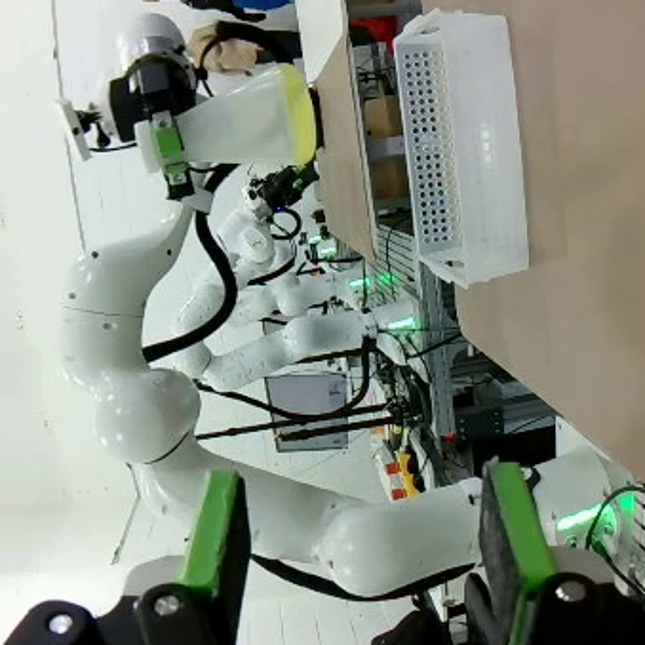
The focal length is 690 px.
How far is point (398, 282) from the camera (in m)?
2.174
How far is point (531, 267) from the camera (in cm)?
70.5
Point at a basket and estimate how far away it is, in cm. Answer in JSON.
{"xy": [453, 54], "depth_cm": 63.8}
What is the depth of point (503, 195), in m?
0.689
